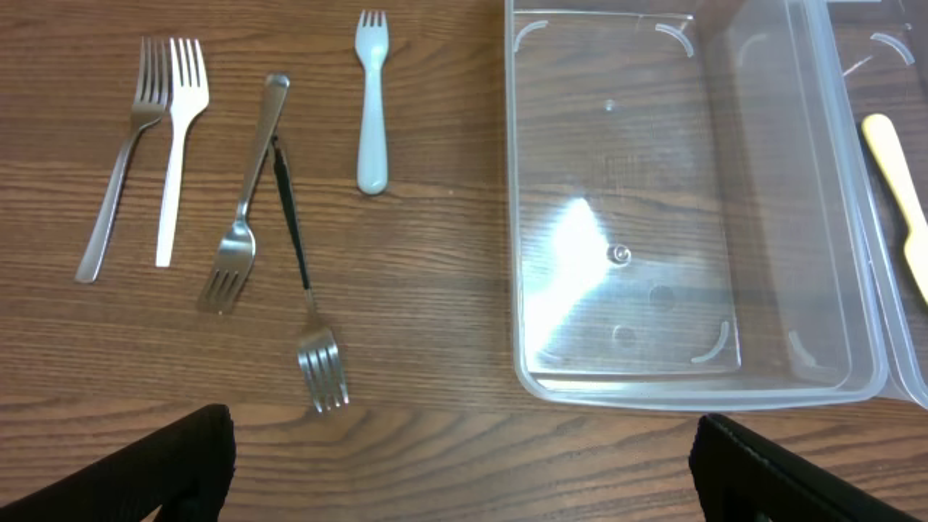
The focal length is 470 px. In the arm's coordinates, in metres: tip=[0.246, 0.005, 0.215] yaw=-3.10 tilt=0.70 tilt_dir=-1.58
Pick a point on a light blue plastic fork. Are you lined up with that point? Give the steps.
Light blue plastic fork: at (374, 100)
Going straight down, the gripper lands at: (447, 395)
Offset right in the picture ≈ -0.060 m
Offset up in the picture ≈ 0.215 m
Picture right, in the arm's axes = (cos(yaw), sin(yaw)) = (cos(-3.10), sin(-3.10)) = (-0.999, -0.042)
Picture up, in the arm's axes = (-sin(yaw), cos(yaw)) = (0.042, -0.999)
Move = offset right × picture right + offset up × picture up = -0.060 × (-0.999, -0.042) + 0.215 × (0.042, -0.999) = (0.069, -0.212) m
New position = tip + move = (0.246, 0.005) + (0.069, -0.212) = (0.315, -0.207) m
Distance to move = √(0.069² + (-0.212)²) = 0.223 m
Lined up (within 0.02 m)? 0.223 ≥ 0.02, so no
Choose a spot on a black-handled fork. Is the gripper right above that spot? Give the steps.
Black-handled fork: at (309, 313)
Going straight down, the gripper lands at: (447, 395)
Offset right in the picture ≈ -0.095 m
Offset up in the picture ≈ 0.052 m
Picture right, in the arm's axes = (cos(yaw), sin(yaw)) = (cos(-3.10), sin(-3.10)) = (-0.999, -0.042)
Picture up, in the arm's axes = (-sin(yaw), cos(yaw)) = (0.042, -0.999)
Move = offset right × picture right + offset up × picture up = -0.095 × (-0.999, -0.042) + 0.052 × (0.042, -0.999) = (0.097, -0.048) m
New position = tip + move = (0.246, 0.005) + (0.097, -0.048) = (0.343, -0.043) m
Distance to move = √(0.097² + (-0.048)²) = 0.108 m
Lined up (within 0.02 m)? 0.108 ≥ 0.02, so no
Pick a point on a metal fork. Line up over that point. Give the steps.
Metal fork: at (244, 203)
Going straight down, the gripper lands at: (447, 395)
Offset right in the picture ≈ -0.148 m
Offset up in the picture ≈ 0.129 m
Picture right, in the arm's axes = (cos(yaw), sin(yaw)) = (cos(-3.10), sin(-3.10)) = (-0.999, -0.042)
Picture up, in the arm's axes = (-sin(yaw), cos(yaw)) = (0.042, -0.999)
Move = offset right × picture right + offset up × picture up = -0.148 × (-0.999, -0.042) + 0.129 × (0.042, -0.999) = (0.153, -0.123) m
New position = tip + move = (0.246, 0.005) + (0.153, -0.123) = (0.399, -0.118) m
Distance to move = √(0.153² + (-0.123)²) = 0.196 m
Already lined up (within 0.02 m)? 0.196 ≥ 0.02, so no
